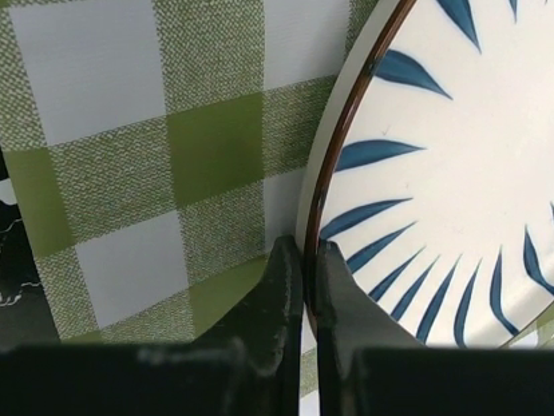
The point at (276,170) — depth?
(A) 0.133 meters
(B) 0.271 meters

A

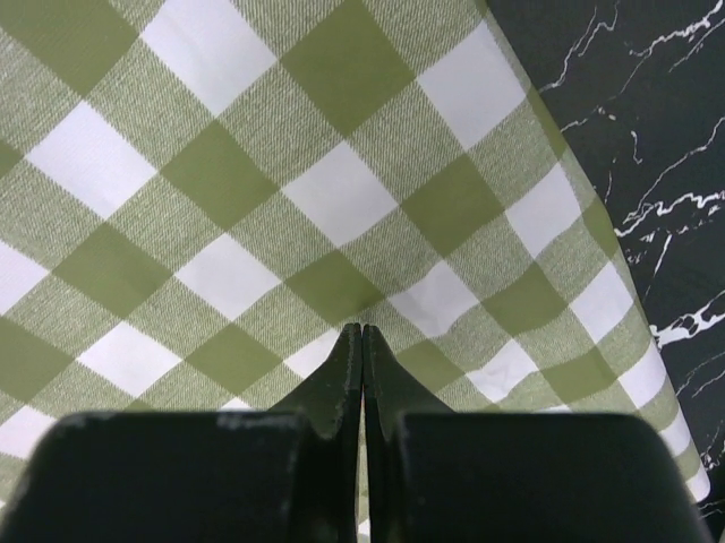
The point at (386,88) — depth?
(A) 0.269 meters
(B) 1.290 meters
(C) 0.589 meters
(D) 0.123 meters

D

